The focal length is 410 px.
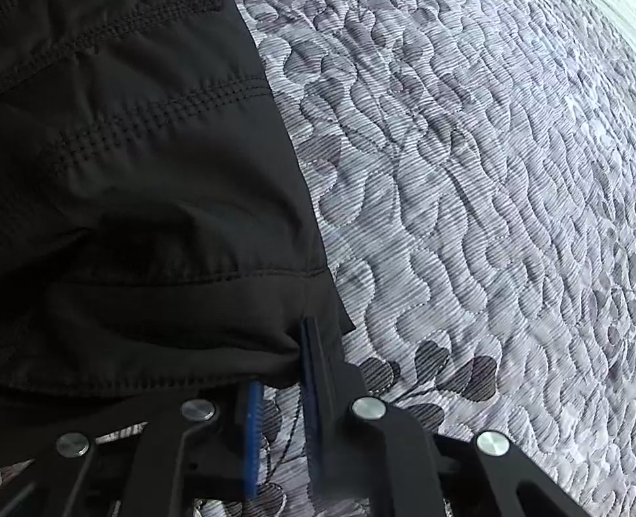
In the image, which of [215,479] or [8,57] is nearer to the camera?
[215,479]

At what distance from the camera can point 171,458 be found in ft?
0.211

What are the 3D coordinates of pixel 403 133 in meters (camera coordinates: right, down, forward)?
(0.047, -0.067, 0.210)

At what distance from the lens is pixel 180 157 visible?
102mm

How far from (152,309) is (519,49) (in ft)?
1.064

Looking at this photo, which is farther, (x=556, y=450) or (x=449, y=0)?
(x=449, y=0)

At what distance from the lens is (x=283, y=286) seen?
0.105m

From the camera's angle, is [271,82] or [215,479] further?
[271,82]

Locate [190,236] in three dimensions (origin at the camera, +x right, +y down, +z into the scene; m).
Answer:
(-0.031, -0.005, 0.094)

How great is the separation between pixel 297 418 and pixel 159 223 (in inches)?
4.47

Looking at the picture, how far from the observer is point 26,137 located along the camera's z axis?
0.088m

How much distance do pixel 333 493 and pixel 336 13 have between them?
9.90 inches

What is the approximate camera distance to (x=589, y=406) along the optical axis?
7.99 inches

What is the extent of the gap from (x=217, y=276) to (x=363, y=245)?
0.104 metres

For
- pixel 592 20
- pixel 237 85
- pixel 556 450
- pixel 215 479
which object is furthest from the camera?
pixel 592 20

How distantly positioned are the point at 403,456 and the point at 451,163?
0.587 ft

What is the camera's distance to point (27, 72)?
9.1 cm

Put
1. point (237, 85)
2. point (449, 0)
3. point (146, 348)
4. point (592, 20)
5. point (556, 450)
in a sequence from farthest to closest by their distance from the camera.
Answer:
point (592, 20) → point (449, 0) → point (556, 450) → point (237, 85) → point (146, 348)

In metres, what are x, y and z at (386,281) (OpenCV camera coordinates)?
(0.032, 0.011, 0.187)

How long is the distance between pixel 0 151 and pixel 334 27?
0.659 feet

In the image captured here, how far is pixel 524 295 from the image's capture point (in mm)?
204

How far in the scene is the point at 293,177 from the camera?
0.391ft

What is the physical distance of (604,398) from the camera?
0.208 meters
